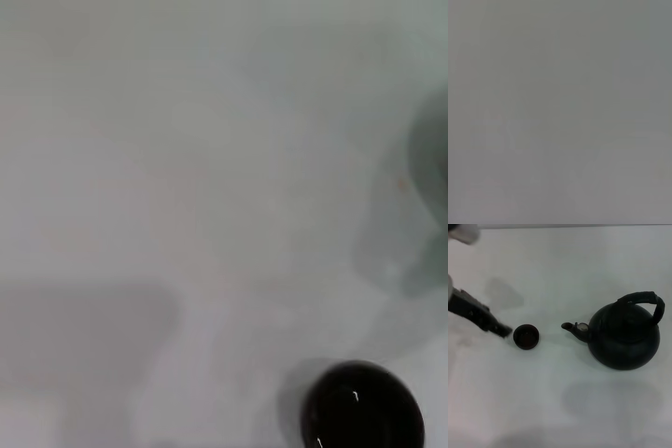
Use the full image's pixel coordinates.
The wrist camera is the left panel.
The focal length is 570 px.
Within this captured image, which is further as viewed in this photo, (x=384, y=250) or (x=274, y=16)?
(x=274, y=16)

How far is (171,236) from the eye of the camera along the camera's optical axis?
30.5 centimetres

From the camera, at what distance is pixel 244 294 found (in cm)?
29.6

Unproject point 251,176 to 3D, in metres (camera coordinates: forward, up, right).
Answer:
(0.326, 0.028, 0.016)

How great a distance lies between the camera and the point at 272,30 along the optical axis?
373 millimetres

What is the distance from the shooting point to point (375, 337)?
29.5 cm

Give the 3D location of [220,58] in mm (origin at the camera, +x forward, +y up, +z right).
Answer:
(359, 104, -3)

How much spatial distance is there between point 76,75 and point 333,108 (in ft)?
0.514

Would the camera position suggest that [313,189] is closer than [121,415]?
No

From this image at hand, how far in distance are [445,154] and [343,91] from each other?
7.1 centimetres

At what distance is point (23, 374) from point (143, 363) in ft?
0.184

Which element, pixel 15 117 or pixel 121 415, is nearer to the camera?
pixel 121 415

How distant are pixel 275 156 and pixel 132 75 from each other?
0.101m

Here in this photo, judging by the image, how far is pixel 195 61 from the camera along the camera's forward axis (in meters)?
0.357

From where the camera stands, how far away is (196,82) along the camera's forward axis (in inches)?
13.78

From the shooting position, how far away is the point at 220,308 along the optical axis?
0.292 meters

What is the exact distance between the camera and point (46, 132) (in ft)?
1.065

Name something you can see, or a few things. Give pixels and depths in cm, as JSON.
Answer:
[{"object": "cup", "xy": [363, 408], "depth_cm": 26.2}]
